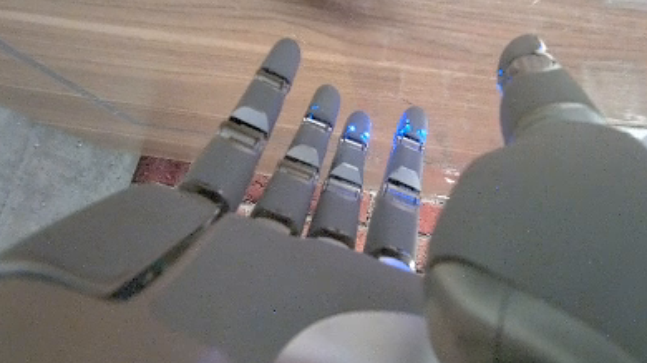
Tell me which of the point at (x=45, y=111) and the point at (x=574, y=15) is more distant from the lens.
the point at (x=45, y=111)

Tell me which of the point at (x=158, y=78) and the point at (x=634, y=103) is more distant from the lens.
the point at (x=158, y=78)

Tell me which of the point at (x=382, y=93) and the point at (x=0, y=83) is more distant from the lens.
the point at (x=0, y=83)

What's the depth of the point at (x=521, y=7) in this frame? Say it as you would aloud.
seven inches

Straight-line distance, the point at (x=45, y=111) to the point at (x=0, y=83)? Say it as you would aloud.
four inches

